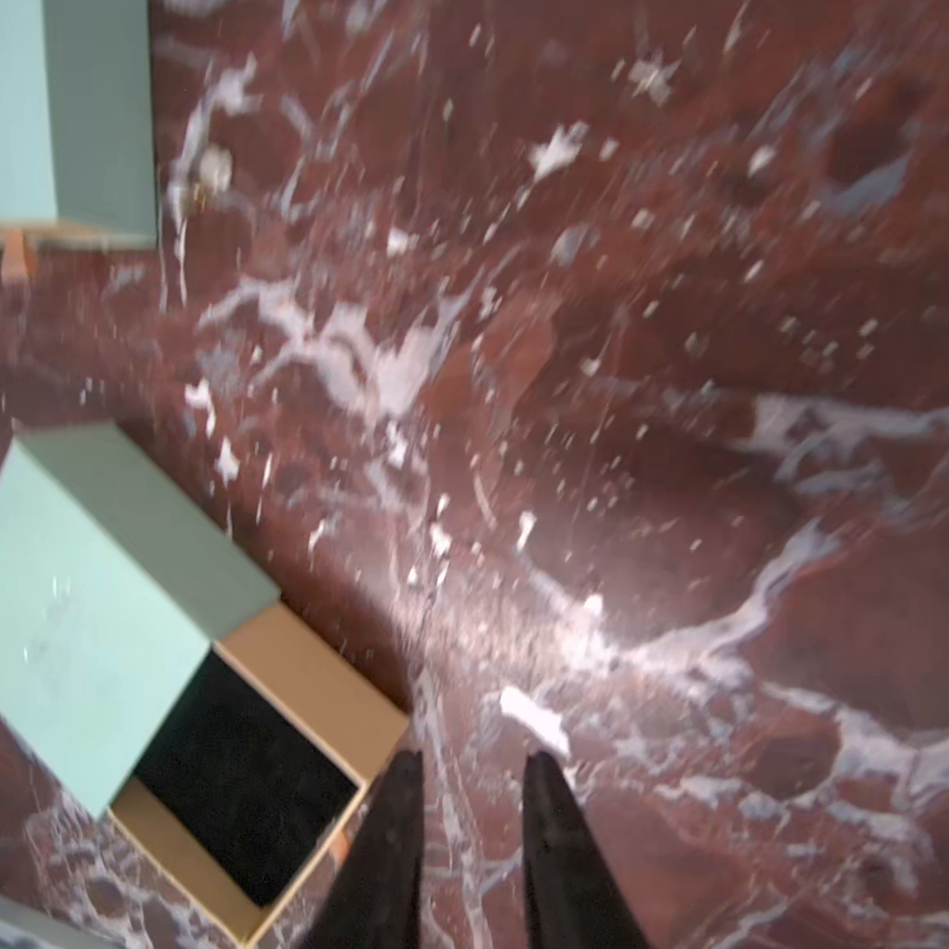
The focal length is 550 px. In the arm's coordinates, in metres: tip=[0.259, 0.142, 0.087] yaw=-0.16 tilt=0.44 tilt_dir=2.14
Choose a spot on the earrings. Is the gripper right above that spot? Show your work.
Earrings: at (215, 168)
Going straight down, the gripper lands at: (549, 598)
Error right in the picture ≈ -0.109 m
Error up in the picture ≈ 0.123 m
Picture right, in the arm's axes = (cos(yaw), sin(yaw)) = (cos(-0.16), sin(-0.16)) = (0.987, -0.159)
Picture up, in the arm's axes = (-sin(yaw), cos(yaw)) = (0.159, 0.987)
Move = error right · picture right + error up · picture up = -0.109 · (0.987, -0.159) + 0.123 · (0.159, 0.987) = (-0.088, 0.139) m
Target = tip + move = (0.259, 0.142) + (-0.088, 0.139) = (0.171, 0.281) m
Length of the move = √((-0.088)² + 0.139²) = 0.165 m
Lined up (within 0.02 m)? 0.165 ≥ 0.02, so no
